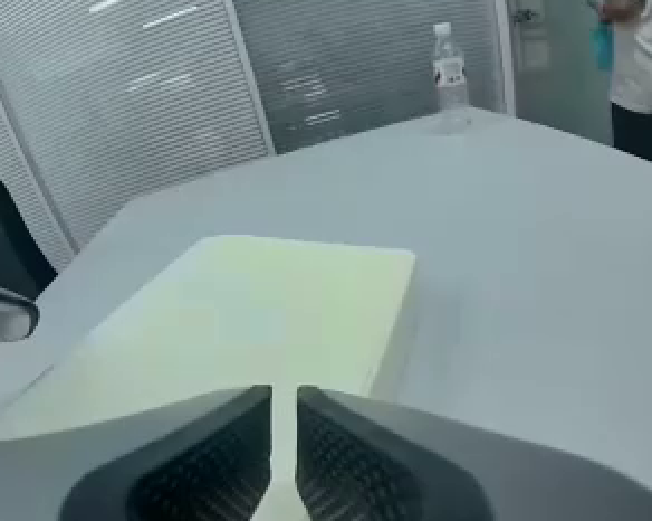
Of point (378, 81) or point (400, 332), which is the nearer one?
point (400, 332)

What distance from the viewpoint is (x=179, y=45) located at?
3.504 ft

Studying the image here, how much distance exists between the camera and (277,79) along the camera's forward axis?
3.963ft

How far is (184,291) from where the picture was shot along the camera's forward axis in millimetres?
292

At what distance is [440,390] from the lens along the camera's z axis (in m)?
0.230

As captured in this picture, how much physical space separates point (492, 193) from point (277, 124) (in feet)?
3.488

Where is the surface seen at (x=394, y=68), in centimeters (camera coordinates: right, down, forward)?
(29.3, -77.8, 125.7)

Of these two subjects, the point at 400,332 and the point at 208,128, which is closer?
the point at 400,332

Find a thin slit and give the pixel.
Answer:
[286, 437]

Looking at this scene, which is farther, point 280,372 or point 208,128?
point 208,128

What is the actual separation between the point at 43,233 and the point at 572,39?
2.937 m

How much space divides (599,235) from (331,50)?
3.962 ft

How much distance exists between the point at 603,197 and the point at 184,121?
134.7cm

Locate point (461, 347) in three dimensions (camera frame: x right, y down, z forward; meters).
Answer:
(0.105, 0.068, 0.256)

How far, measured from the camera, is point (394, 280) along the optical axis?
0.250 metres

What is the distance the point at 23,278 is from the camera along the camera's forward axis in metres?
0.531

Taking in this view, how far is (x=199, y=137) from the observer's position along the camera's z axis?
4.146 ft

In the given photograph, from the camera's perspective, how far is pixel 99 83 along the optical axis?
1.075 meters

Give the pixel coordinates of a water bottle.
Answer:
[447, 74]
